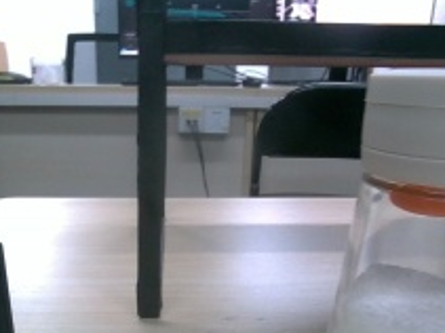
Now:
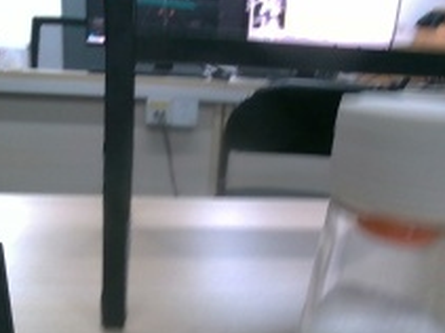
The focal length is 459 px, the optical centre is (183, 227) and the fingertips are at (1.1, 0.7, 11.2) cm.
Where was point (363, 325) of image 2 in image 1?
[401, 299]
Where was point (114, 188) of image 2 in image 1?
[148, 184]
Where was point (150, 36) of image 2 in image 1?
[181, 23]
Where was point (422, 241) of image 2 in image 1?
out of view
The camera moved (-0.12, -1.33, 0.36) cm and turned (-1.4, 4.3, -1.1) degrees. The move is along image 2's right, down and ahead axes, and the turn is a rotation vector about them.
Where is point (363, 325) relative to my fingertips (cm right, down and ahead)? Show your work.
Match in image 1: (401, 299)
Lens distortion: small
Corrected for the turn = (401, 299) rotated by (1.4, -4.3, 1.1) degrees = (358, 289)
Parallax in y = 289 − 325 = -36 px
Pixels from centre = 289 − 227 = 62 px
Depth = (focal length × move down − pixels from centre × move ahead) / parallax = (459 × (-1.33) − 62 × 0.36) / (-36) = (-610.47 − 22.32) / (-36) = -632.79 / (-36) = 17.6 cm
Right of the camera = (x − centre x) × depth / focal length = (363 − 183) × 17.6 / 459 = 6.9 cm
Down from the camera = (y − centre y) × depth / focal length = (325 − 227) × 17.6 / 459 = 3.8 cm
From the fingertips = (right, down, depth) − fingertips = (6.9, 3.8, 17.6) − (1.1, 0.7, 11.2) = (5.8, 3.1, 6.4) cm
Would the fingertips close on that exact spot? no
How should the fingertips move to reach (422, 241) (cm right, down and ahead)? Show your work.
Match in image 1: out of view, so can't triangulate
Depth ≈ 17.0 cm
Right of the camera = (x − centre x) × depth / focal length = (422 − 183) × 17.0 / 459 = 8.9 cm
Down from the camera = (y − centre y) × depth / focal length = (241 − 227) × 17.0 / 459 = 0.5 cm
From the fingertips = (right, down, depth) − fingertips = (8.9, 0.5, 17.0) − (1.1, 0.7, 11.2) = (7.8, -0.2, 5.8) cm
Would the fingertips close on that exact spot? no
